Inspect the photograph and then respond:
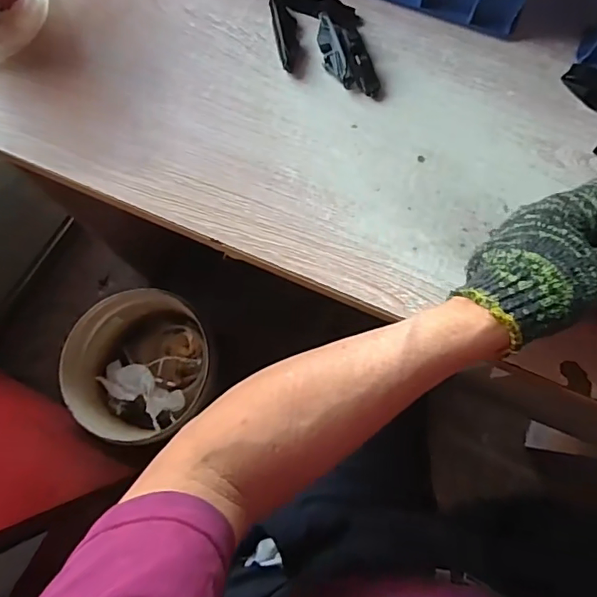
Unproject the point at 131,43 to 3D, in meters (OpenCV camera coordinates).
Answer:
(-0.161, -0.246, 0.450)

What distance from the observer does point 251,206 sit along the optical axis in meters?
0.410

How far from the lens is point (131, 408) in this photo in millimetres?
999

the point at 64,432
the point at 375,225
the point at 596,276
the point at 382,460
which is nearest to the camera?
the point at 596,276

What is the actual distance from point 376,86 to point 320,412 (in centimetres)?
28.8

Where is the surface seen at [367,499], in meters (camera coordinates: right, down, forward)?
(0.071, 0.202, 0.539)

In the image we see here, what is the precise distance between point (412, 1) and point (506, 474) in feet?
3.161

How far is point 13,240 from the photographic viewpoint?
51.21 inches

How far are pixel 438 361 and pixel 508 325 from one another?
4.8 cm

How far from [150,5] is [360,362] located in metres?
0.400

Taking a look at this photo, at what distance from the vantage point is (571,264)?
1.006 feet

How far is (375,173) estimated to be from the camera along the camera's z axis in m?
0.418

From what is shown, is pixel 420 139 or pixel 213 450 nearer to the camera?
pixel 213 450

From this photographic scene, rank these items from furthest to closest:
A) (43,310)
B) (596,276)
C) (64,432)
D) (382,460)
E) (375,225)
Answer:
(43,310), (64,432), (382,460), (375,225), (596,276)

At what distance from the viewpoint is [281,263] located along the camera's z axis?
400 mm

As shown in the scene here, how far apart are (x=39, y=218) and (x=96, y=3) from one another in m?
1.012

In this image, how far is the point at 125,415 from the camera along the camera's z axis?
99.6 centimetres

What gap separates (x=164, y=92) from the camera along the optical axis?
436 millimetres

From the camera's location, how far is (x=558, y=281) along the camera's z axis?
30.5cm

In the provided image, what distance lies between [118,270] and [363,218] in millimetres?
906

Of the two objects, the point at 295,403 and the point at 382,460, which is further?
the point at 382,460

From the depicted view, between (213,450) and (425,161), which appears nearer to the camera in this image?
(213,450)

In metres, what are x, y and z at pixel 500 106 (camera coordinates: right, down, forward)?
(0.185, -0.177, 0.431)
